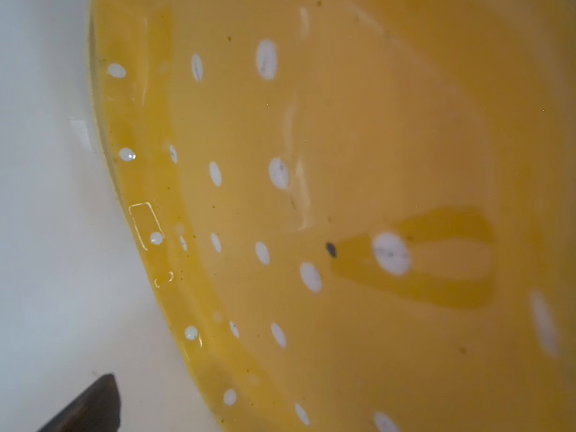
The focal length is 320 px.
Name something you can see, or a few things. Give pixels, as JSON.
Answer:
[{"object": "bright yellow dotted plate", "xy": [380, 157]}]

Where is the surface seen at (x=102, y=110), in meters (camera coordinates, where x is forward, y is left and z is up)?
(0.140, 0.085, 0.045)

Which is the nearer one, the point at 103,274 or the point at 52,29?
the point at 52,29

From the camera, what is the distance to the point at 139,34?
0.126 m

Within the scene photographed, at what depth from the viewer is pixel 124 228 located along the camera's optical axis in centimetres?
18.0

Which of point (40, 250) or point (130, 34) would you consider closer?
point (130, 34)

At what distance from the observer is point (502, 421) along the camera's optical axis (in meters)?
0.080

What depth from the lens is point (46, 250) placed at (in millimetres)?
151

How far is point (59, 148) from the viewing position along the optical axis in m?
0.141

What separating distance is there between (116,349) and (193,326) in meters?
0.049

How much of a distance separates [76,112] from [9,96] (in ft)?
0.083

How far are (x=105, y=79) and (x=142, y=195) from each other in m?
0.051

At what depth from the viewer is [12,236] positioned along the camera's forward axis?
0.453 feet

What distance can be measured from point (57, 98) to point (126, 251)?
0.275 ft

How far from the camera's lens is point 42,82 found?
0.415ft

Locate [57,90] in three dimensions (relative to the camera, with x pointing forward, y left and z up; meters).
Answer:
(0.132, 0.100, 0.051)

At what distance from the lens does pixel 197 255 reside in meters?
0.155

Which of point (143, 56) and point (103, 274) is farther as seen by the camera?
point (103, 274)
